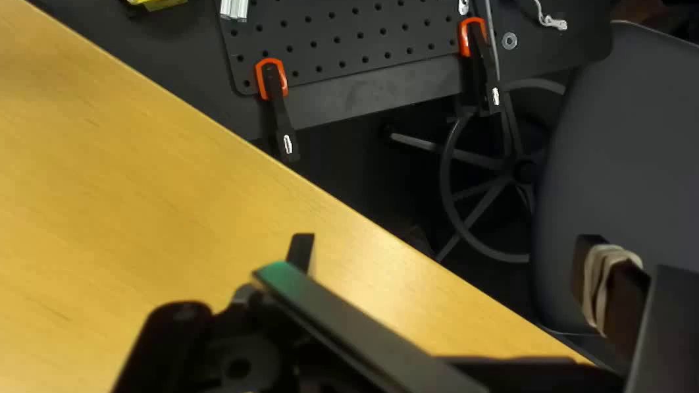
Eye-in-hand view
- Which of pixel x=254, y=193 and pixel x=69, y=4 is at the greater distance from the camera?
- Pixel x=69, y=4 lies farther out.
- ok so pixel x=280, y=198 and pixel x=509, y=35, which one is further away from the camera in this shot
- Pixel x=509, y=35 sits farther back.
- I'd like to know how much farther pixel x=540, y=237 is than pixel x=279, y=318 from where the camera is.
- Pixel x=540, y=237 is farther by 28.2 in.
